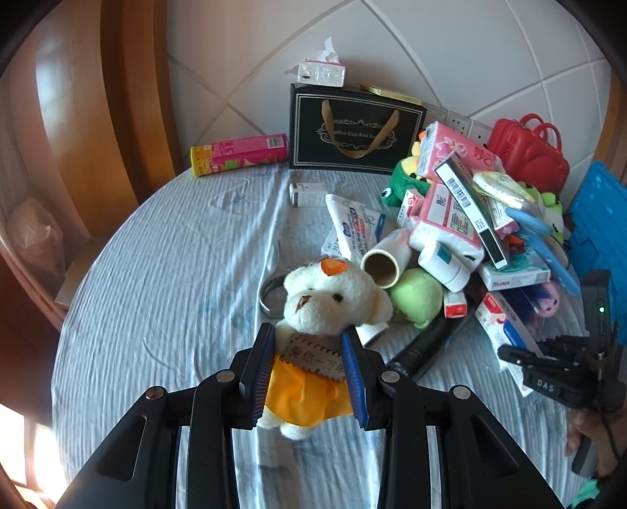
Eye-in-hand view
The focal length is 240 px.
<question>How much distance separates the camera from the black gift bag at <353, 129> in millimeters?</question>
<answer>424</answer>
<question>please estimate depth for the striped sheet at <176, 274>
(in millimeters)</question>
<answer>297</answer>
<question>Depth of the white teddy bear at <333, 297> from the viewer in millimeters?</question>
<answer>117</answer>
